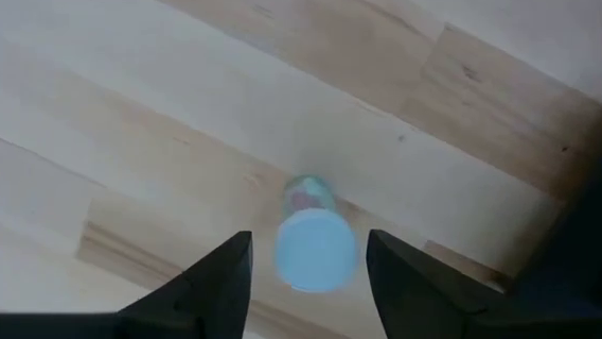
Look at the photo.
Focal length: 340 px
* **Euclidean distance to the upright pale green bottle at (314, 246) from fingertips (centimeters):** 0.6
